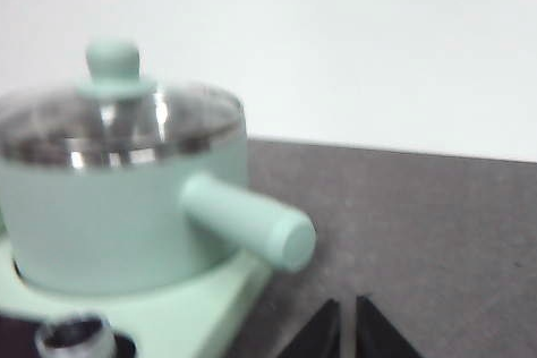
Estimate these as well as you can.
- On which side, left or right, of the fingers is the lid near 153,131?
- From what I can see, left.
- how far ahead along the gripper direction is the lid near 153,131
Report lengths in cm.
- Looks like 17.8 centimetres.
